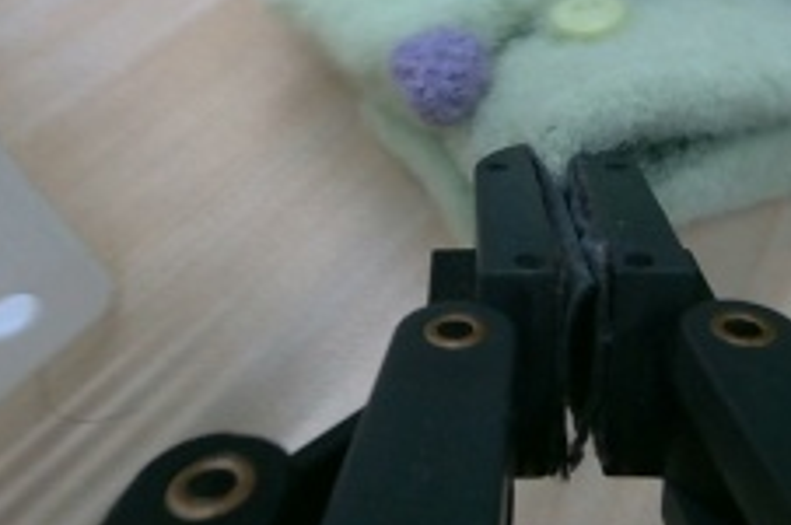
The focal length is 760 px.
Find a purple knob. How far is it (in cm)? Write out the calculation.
Pixel: (442, 57)
Opposite edges: (393, 77), (488, 77)
Apparent span = 488 - 393 = 95 px
Actual span ≈ 1.5 cm
Depth = focal length × actual span / apparent span = 760 × 1.5 / 95 = 12.0 cm
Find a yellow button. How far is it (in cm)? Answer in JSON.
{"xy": [589, 12], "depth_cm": 12.6}
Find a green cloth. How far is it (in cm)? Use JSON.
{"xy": [729, 85], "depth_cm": 12.2}
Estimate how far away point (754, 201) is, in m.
0.15
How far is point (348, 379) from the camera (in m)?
0.14
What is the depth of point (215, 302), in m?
0.14
